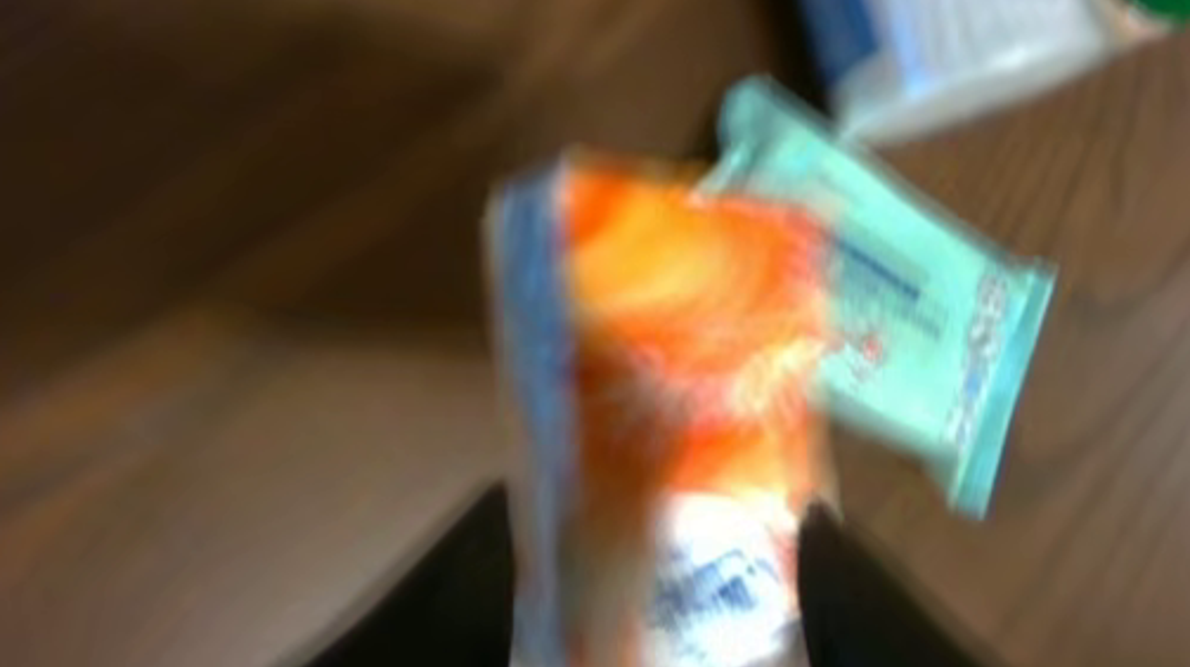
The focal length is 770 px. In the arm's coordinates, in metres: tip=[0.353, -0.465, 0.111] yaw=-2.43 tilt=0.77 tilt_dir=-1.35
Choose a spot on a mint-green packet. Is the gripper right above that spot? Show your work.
Mint-green packet: pixel (942, 301)
Where the gripper would land: (647, 535)
Gap right in the picture: about 0.132 m
Gap up in the picture: about 0.052 m
Picture right, in the arm's axes = (cos(yaw), sin(yaw)) = (cos(-2.43), sin(-2.43)) = (-0.757, -0.653)
Picture up, in the arm's axes = (-sin(yaw), cos(yaw)) = (0.653, -0.757)
Move = gap right * picture right + gap up * picture up = 0.132 * (-0.757, -0.653) + 0.052 * (0.653, -0.757) = (-0.066, -0.126) m
Target = tip + move = (0.353, -0.465) + (-0.066, -0.126) = (0.287, -0.591) m
Length of the move = sqrt((-0.066)^2 + (-0.126)^2) = 0.142 m
Lined up (within 0.02 m)? 0.142 >= 0.02, so no
